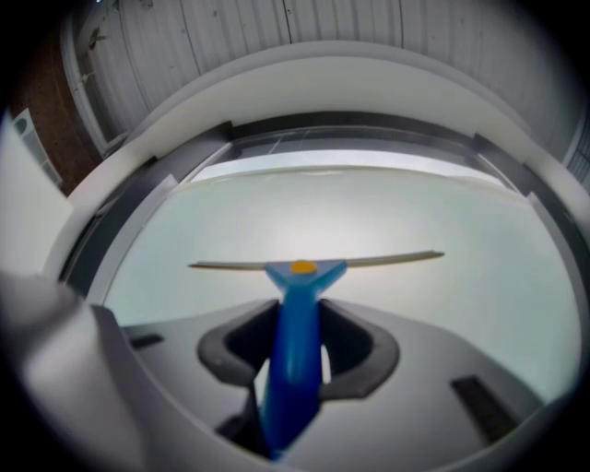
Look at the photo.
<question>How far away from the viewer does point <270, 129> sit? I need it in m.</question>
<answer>0.680 metres</answer>
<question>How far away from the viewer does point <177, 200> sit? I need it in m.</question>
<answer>0.356 metres</answer>
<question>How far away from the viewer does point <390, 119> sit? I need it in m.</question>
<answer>0.545 metres</answer>
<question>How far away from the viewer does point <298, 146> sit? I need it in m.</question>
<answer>0.676 metres</answer>
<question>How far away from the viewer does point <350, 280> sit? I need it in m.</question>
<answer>0.150 metres</answer>
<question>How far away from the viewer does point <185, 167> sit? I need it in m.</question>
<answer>0.456 metres</answer>
